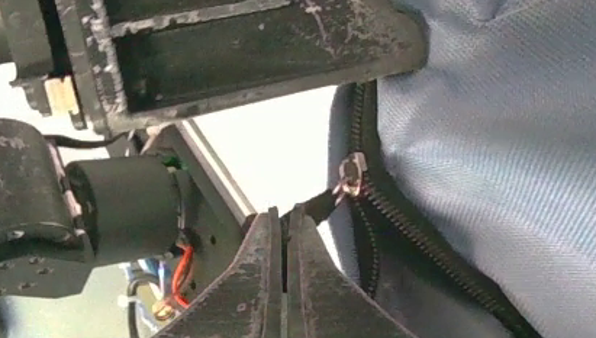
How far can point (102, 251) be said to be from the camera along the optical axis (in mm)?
340

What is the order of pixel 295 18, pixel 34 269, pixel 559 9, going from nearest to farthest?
pixel 559 9 → pixel 295 18 → pixel 34 269

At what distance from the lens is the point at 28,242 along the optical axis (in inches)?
11.61

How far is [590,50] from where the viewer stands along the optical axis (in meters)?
0.136

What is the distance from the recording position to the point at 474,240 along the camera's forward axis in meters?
0.163

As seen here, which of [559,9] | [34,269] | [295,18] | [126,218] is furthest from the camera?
[126,218]

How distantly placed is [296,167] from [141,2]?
0.542 ft

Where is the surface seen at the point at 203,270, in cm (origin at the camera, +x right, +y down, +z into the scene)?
(-5.5, 5.9, 36.8)

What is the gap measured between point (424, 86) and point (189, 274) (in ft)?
0.788

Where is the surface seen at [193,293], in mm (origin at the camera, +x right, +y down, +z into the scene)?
(-63, 75, 379)

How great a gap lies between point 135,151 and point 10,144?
114 mm

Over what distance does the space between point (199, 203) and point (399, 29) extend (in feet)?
0.739

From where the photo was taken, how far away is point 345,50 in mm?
162

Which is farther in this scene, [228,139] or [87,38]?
[228,139]

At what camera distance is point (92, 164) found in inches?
13.88

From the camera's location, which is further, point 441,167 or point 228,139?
point 228,139

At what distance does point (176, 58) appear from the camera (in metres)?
0.157

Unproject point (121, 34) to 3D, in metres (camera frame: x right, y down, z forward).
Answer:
(-0.043, -0.033, 0.151)

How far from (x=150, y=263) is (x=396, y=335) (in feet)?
1.238

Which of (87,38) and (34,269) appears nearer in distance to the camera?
(87,38)

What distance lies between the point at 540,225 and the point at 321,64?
0.218ft

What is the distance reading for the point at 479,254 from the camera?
163 millimetres

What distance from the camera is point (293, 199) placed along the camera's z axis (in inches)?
12.33
